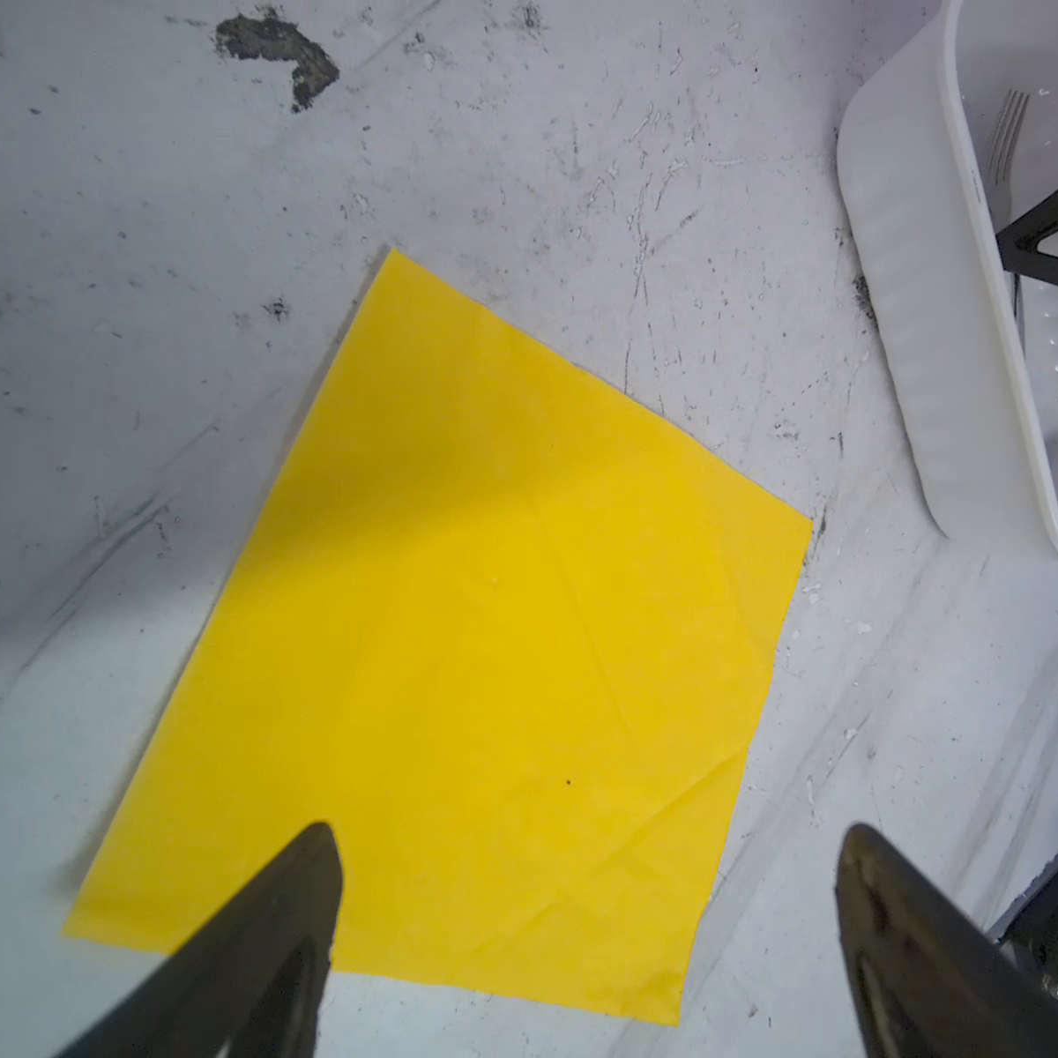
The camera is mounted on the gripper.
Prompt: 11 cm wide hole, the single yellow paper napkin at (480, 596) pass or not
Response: no

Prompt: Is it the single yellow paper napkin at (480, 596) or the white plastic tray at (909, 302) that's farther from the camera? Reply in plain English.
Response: The white plastic tray is the more distant one.

